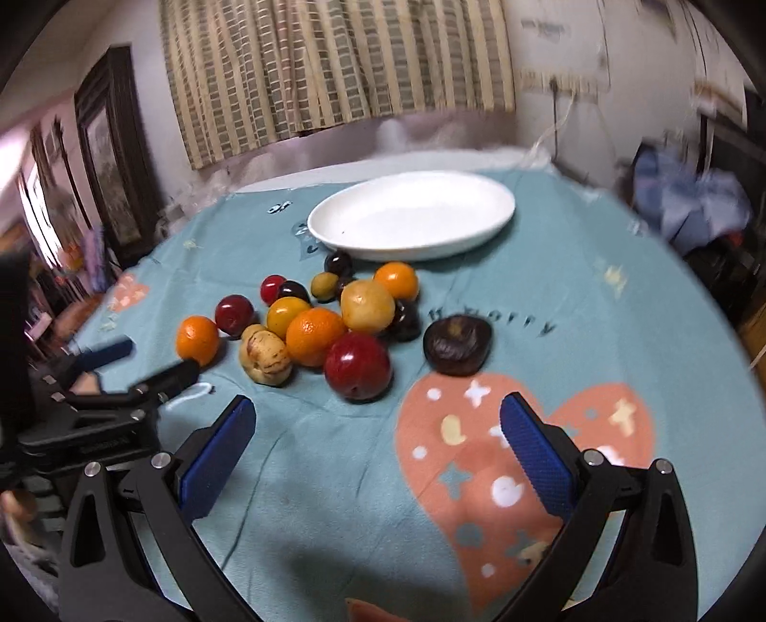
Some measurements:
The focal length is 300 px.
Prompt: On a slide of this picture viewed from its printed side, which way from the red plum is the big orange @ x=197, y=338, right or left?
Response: Left.

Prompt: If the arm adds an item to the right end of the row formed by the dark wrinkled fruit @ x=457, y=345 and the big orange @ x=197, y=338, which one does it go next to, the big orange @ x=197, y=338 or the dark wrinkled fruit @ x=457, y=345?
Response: The dark wrinkled fruit.

